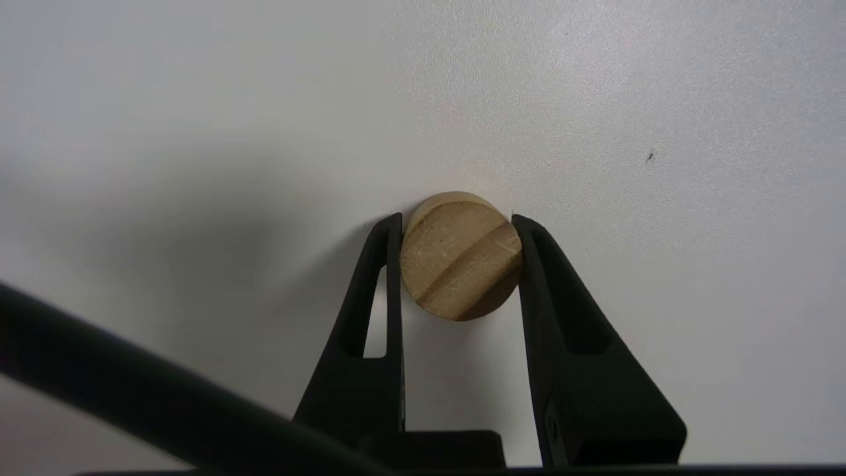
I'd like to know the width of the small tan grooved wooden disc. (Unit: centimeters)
Maybe 3.2 centimeters.
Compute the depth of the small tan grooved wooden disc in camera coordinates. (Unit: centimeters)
Looks like 10.8 centimeters.
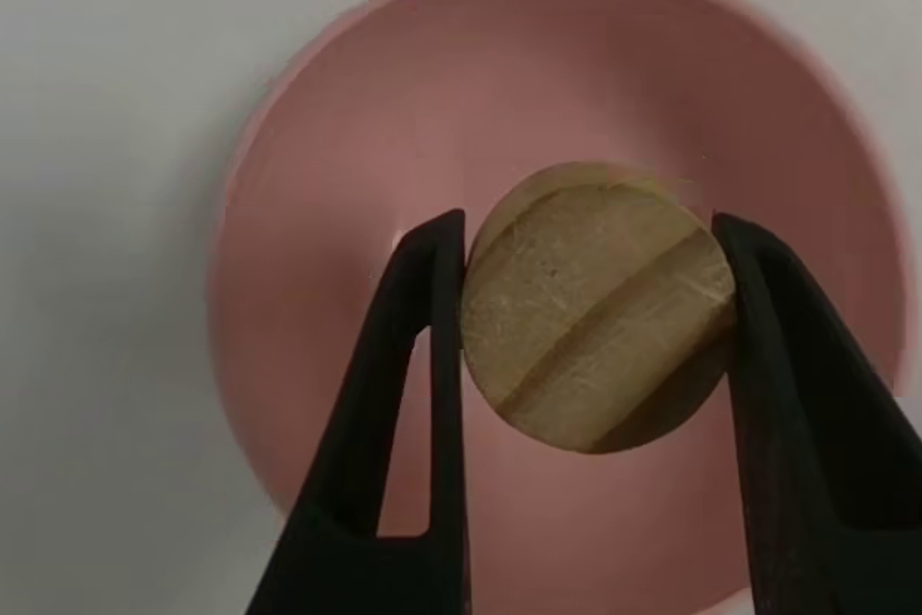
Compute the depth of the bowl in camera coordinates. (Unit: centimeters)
Looks like 23.8 centimeters.
